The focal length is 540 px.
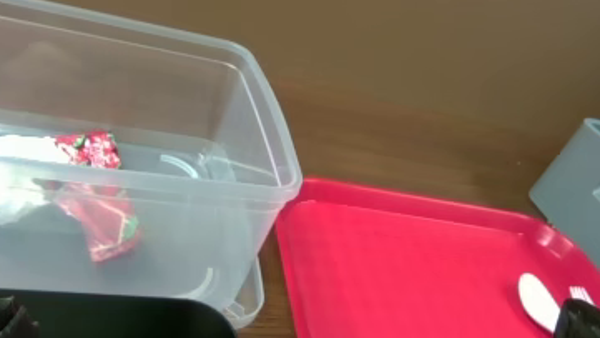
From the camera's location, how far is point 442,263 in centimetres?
43.3

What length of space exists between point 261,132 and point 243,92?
0.192ft

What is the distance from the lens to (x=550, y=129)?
2.513ft

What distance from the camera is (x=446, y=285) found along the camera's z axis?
1.355 ft

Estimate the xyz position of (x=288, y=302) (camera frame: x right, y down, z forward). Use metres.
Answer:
(-0.008, 0.084, 0.350)

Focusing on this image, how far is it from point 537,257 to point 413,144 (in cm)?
18.2

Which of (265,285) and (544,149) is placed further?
(544,149)

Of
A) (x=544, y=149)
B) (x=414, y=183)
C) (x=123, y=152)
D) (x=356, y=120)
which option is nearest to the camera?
(x=123, y=152)

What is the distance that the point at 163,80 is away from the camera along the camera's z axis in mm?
399

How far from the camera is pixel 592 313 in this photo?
87 mm

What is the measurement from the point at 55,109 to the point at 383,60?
0.387m

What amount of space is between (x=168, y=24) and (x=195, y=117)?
19.2cm

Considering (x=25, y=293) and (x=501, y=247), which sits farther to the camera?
(x=501, y=247)

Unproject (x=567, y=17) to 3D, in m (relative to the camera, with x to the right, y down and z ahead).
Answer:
(0.335, -0.189, 0.663)

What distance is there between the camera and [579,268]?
484 millimetres

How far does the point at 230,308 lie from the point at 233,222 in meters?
0.078

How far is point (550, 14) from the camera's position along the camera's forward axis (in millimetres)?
656

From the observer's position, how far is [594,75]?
726mm

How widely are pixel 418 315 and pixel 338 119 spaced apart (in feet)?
0.903

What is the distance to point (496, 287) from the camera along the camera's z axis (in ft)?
1.418

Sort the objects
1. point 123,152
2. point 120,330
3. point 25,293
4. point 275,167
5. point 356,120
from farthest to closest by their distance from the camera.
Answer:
point 356,120 → point 123,152 → point 275,167 → point 120,330 → point 25,293

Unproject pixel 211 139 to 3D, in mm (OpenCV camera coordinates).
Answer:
(-71, -25, 434)

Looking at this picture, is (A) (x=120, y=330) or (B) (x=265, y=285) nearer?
(A) (x=120, y=330)
